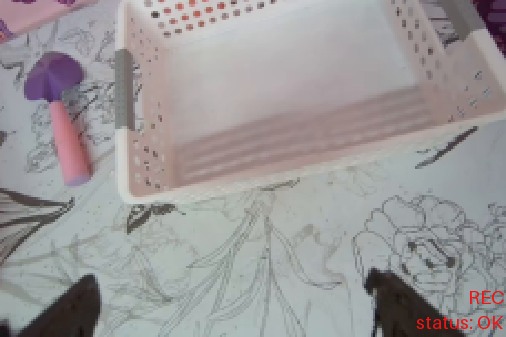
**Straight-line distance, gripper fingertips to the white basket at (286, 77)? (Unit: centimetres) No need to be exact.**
25 cm

